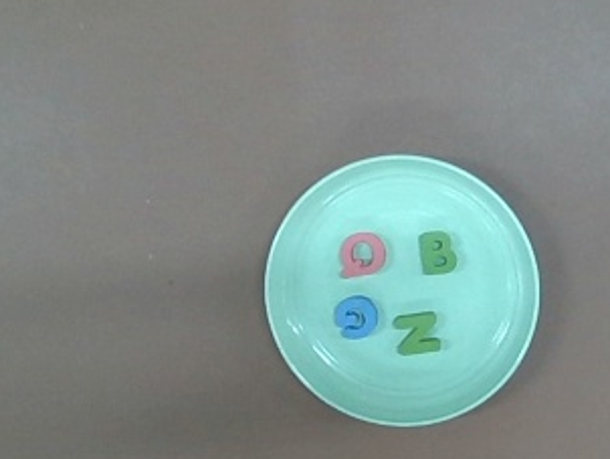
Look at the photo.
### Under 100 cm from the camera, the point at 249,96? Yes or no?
Yes.

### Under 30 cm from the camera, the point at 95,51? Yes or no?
No.

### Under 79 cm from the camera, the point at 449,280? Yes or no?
Yes.

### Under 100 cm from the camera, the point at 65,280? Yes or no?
Yes.

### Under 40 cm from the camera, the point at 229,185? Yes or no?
No.

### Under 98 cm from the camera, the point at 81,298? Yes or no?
Yes.

